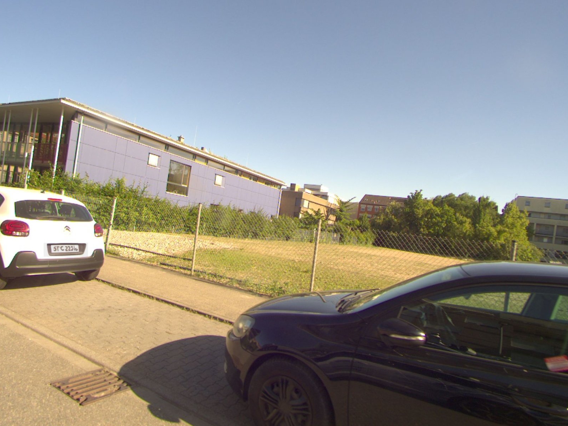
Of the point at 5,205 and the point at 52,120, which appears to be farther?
the point at 52,120

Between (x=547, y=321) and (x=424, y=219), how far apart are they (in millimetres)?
56909

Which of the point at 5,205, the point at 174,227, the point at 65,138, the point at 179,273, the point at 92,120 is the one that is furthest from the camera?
the point at 65,138

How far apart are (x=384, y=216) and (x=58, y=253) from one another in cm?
5992

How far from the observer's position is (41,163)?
78.3ft

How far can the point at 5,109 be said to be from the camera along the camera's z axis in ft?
80.6

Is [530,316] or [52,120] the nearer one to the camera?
[530,316]

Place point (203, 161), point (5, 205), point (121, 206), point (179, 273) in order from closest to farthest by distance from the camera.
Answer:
1. point (5, 205)
2. point (179, 273)
3. point (121, 206)
4. point (203, 161)

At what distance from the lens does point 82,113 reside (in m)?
22.7

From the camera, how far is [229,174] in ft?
124

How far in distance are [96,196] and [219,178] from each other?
22.0m

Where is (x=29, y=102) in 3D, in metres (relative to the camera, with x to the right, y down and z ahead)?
(-17.72, -7.44, 23.62)

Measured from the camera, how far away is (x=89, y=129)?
2335 centimetres

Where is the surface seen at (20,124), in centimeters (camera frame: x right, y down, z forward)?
(-2285, -739, 2937)

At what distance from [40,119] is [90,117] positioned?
6.20 metres

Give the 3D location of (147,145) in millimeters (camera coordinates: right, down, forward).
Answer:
(-11936, -5696, 30092)

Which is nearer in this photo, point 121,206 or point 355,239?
point 121,206

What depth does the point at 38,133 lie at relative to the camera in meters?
28.1

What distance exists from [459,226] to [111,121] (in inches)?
1965

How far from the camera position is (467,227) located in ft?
175

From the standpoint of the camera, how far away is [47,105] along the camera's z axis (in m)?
22.1

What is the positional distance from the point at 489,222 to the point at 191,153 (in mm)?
56609

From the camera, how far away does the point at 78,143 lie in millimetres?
22668
